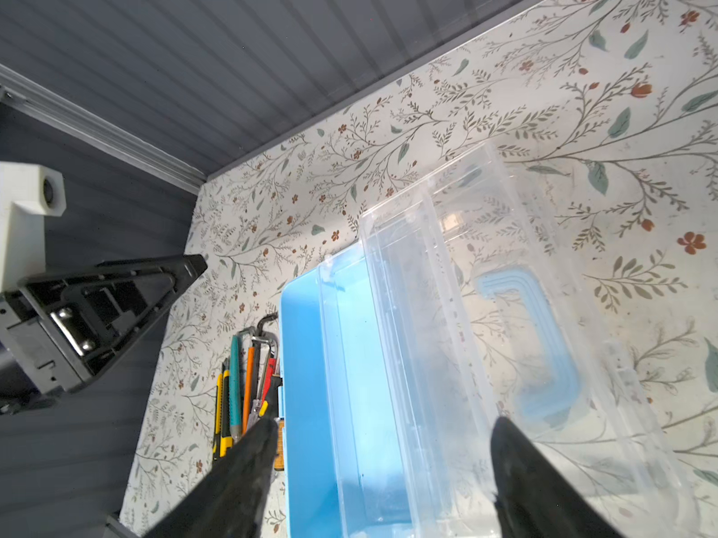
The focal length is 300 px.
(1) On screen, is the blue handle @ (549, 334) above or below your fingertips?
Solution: above
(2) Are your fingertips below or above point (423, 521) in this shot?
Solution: above
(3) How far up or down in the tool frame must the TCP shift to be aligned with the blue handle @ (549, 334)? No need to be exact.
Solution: down: 95 millimeters
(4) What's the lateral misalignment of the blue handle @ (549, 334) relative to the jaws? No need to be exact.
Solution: right: 157 millimeters
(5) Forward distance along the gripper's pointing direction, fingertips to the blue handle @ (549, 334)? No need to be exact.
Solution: 159 millimeters
